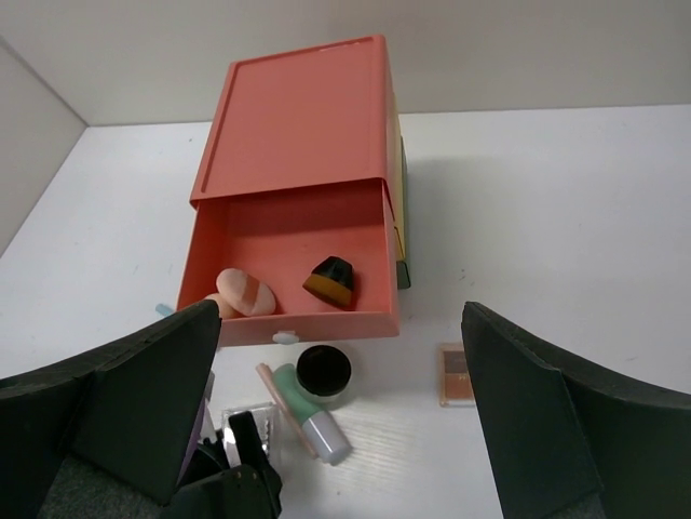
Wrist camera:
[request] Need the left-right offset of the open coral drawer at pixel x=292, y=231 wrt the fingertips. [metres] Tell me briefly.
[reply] Around 0.06m left.
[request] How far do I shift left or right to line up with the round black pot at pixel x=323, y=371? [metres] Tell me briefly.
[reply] Something like 0.03m left.
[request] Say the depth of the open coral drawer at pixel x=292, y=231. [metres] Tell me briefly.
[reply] The depth is 0.43m.
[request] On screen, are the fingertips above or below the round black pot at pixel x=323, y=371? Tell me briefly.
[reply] The fingertips appear above the round black pot at pixel x=323, y=371 in the frame.
